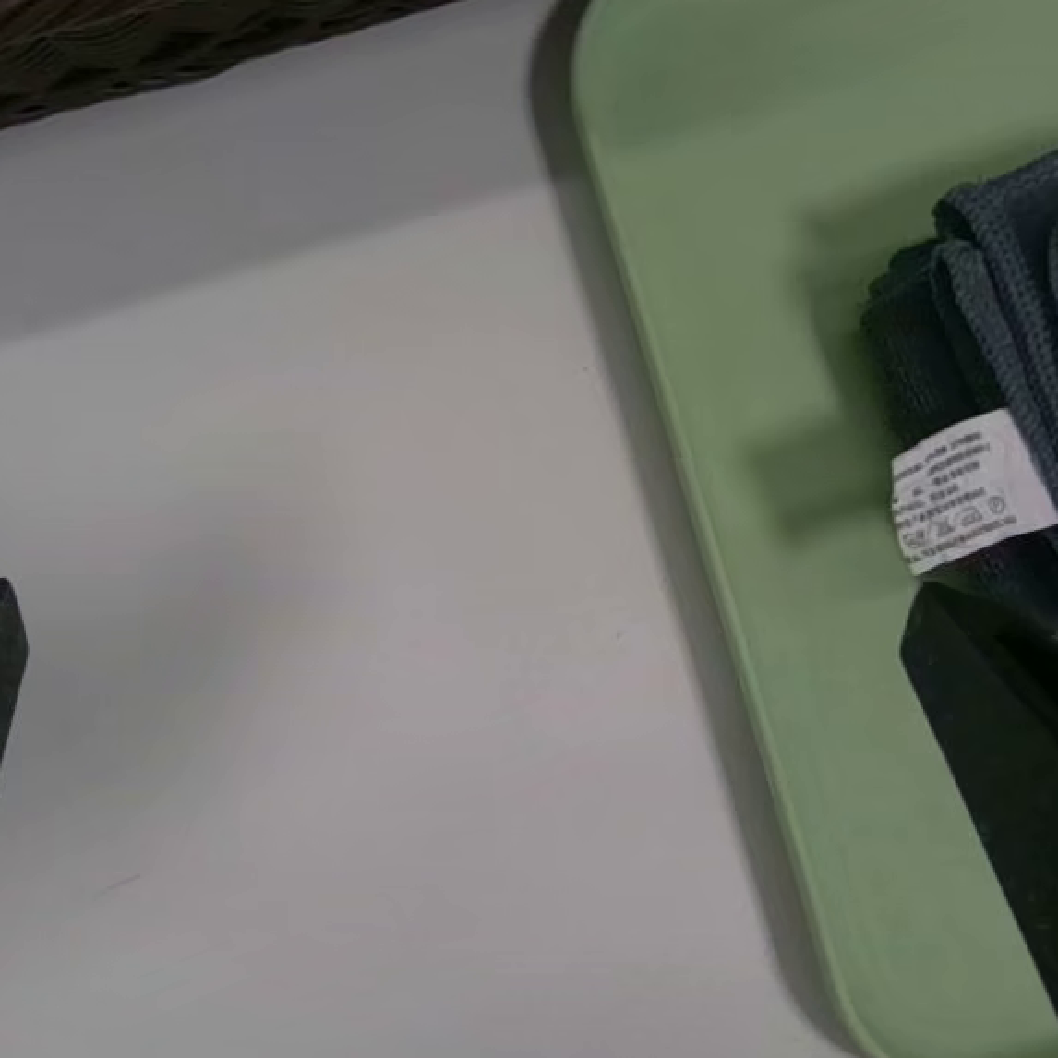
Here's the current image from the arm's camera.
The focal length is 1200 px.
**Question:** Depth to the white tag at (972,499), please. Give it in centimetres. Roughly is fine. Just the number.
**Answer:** 23

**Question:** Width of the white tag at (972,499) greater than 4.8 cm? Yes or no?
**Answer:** no

